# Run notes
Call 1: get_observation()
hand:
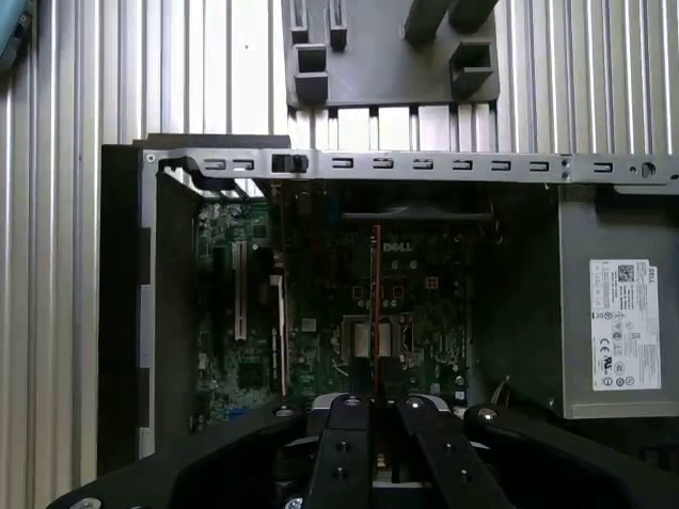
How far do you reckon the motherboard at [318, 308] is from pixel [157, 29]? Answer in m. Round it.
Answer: 0.30 meters
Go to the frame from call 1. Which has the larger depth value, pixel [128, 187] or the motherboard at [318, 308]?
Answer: the motherboard at [318, 308]
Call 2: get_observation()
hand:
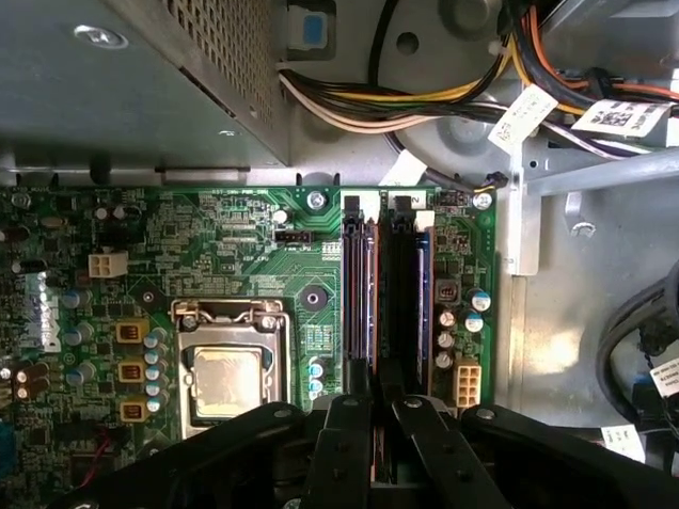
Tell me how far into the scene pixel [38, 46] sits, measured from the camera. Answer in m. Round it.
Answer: 0.06 meters
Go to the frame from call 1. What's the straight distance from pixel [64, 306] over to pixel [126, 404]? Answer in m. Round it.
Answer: 0.21 meters
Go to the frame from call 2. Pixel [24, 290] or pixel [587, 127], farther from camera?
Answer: pixel [24, 290]
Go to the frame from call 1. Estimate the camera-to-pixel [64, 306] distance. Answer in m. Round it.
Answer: 0.38 meters
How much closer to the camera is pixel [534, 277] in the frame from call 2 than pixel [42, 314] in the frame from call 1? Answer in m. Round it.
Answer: 0.18 meters
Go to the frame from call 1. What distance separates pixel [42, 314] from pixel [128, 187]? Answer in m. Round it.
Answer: 0.24 meters
